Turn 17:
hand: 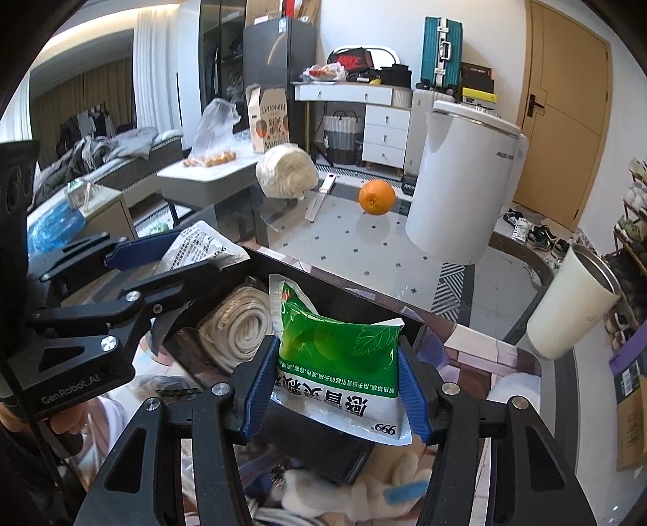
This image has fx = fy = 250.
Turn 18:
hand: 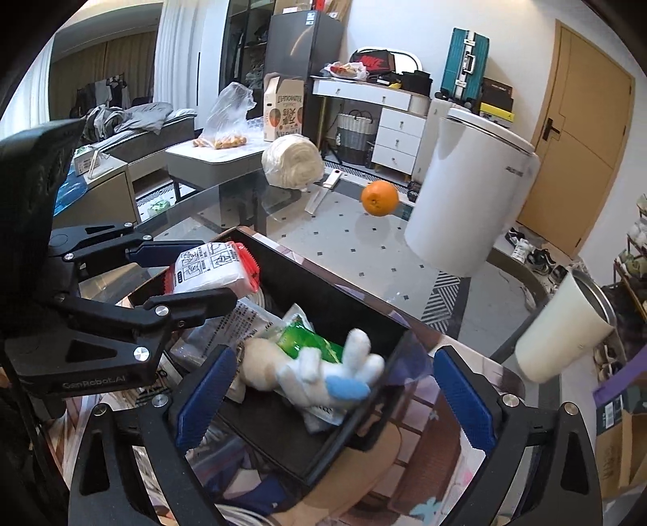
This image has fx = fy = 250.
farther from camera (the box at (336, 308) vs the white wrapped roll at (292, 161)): white wrapped roll
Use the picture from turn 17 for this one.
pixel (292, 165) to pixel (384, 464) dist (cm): 48.0
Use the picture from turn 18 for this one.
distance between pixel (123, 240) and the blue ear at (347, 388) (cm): 17.3
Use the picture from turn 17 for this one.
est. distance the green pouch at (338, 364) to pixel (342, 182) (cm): 51.3
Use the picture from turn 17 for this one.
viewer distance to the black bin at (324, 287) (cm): 19.4
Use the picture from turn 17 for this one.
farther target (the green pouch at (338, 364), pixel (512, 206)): pixel (512, 206)
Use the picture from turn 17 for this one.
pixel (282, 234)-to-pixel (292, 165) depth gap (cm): 6.7
